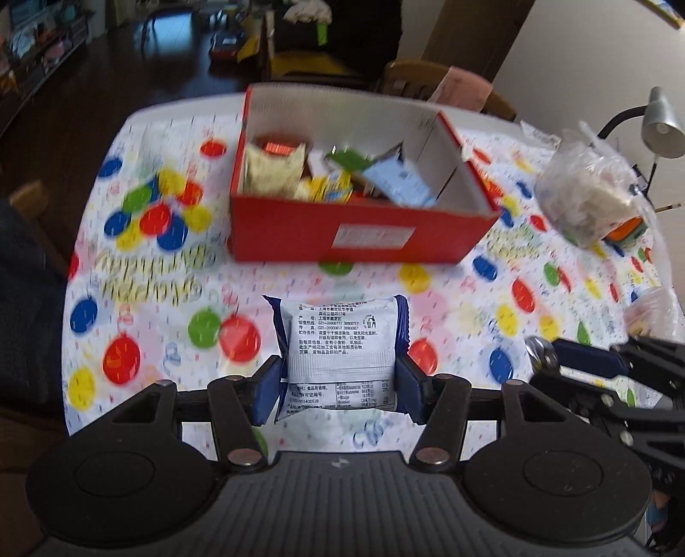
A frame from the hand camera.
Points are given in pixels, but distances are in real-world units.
* **straight-line distance the point at (353,447) to the point at (576,186):** 0.566 m.
* **the point at (353,447) camera range:** 0.273 m.
* **the point at (78,400) z distance from camera:** 0.226 m.
* **the point at (260,31) camera range:** 1.479 m.
